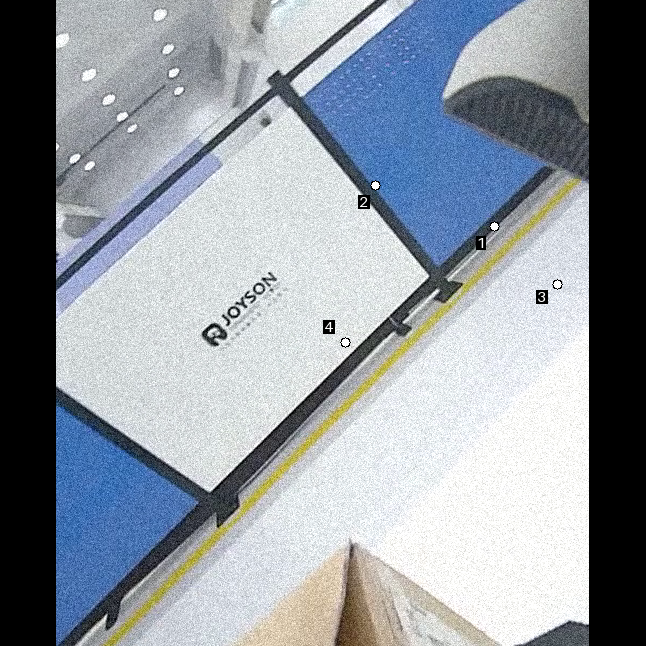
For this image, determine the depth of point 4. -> 242 cm, roughly.
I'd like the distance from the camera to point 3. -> Somewhere near 181 cm.
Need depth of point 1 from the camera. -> It's about 243 cm away.
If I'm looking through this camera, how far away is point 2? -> I'd say 231 cm.
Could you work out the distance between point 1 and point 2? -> About 61 cm apart.
